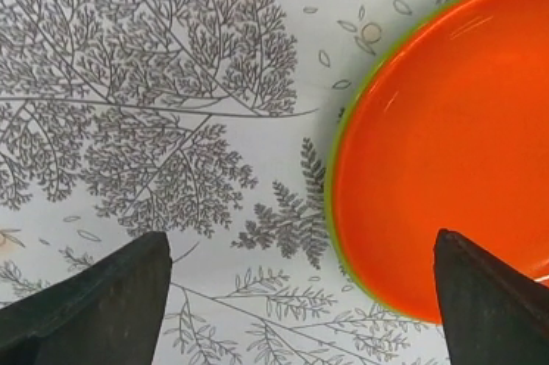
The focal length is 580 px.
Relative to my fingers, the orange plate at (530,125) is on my right.
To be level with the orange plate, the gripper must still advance 7.7cm.
